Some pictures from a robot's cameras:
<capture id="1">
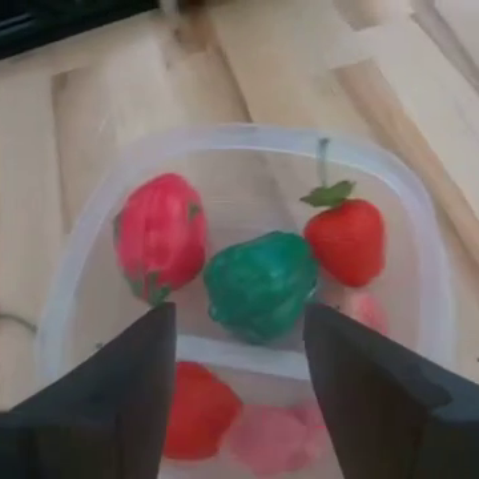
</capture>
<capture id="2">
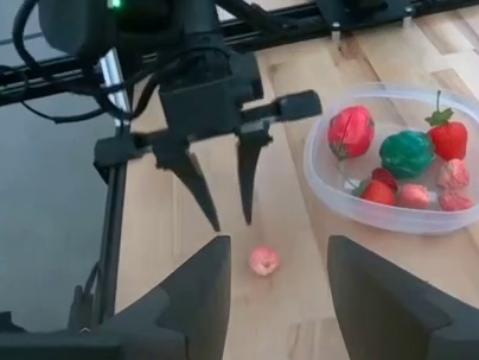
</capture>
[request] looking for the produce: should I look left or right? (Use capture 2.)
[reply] Right.
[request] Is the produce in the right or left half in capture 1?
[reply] Left.
